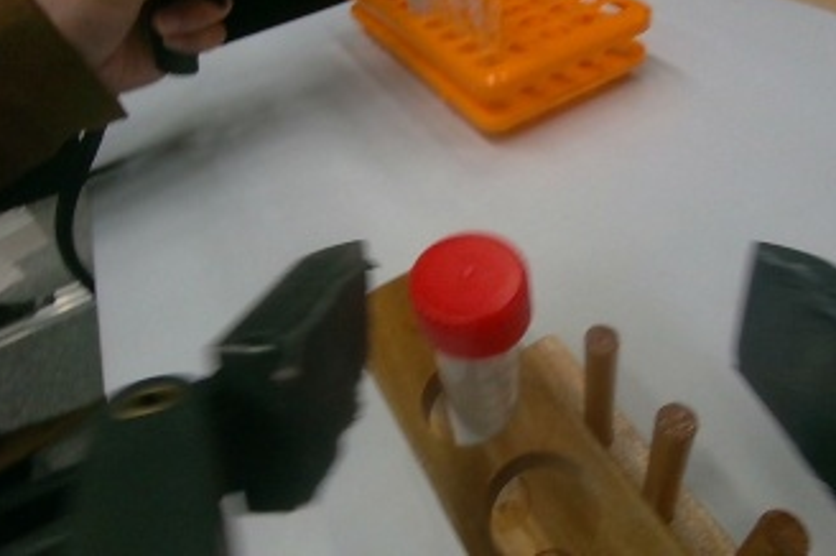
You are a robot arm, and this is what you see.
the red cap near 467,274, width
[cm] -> ~1.9 centimeters
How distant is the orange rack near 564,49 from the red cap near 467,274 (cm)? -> ~25.4 centimeters
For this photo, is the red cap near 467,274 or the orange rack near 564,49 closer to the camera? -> the red cap
